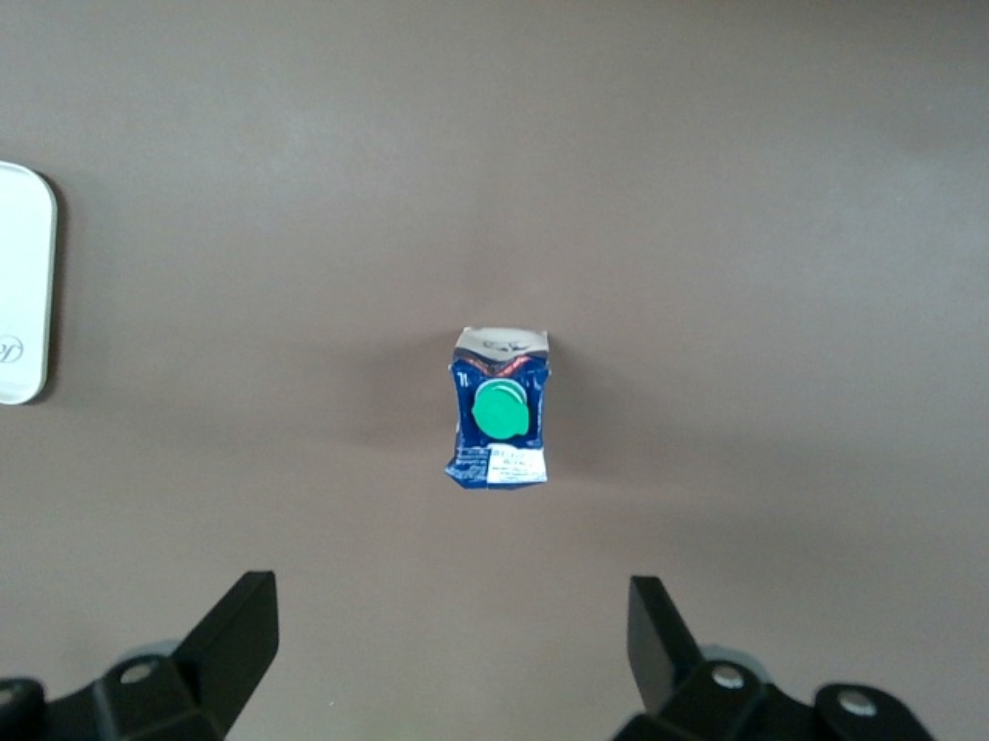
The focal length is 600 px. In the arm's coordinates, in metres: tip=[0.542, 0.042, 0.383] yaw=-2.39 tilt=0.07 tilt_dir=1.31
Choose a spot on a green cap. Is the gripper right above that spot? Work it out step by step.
Green cap: pixel (499, 409)
Spot straight below the gripper: (494, 426)
Gap right in the picture ≈ 0.003 m
Gap up in the picture ≈ 0.011 m
Picture right, in the arm's axes = (cos(yaw), sin(yaw)) = (cos(-2.39), sin(-2.39)) = (-0.731, -0.683)
Picture up, in the arm's axes = (-sin(yaw), cos(yaw)) = (0.683, -0.731)
Move = gap right · picture right + gap up · picture up = 0.003 · (-0.731, -0.683) + 0.011 · (0.683, -0.731) = (0.005, -0.010) m
Target = tip + move = (0.542, 0.042) + (0.005, -0.010) = (0.547, 0.032) m
Distance to move = √(0.005² + (-0.010)²) = 0.011 m
Lined up (within 0.02 m)? 0.011 < 0.02, so yes
